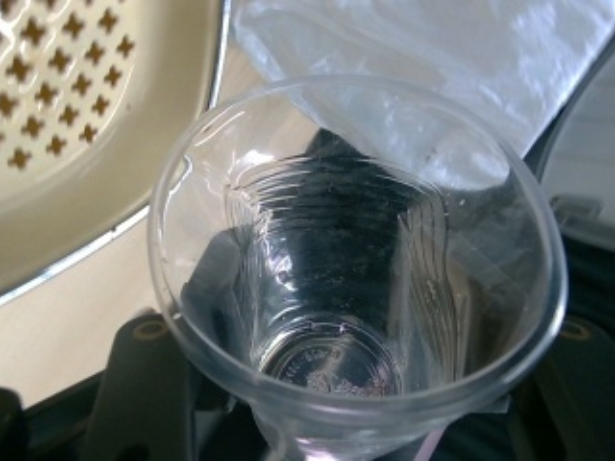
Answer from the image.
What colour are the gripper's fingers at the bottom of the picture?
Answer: Black
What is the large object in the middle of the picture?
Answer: A clear plastic cup
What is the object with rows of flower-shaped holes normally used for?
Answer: Draining or straining food
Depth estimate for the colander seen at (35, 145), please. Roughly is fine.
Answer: About 13 cm.
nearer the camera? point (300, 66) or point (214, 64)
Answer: Point (214, 64) is in front.
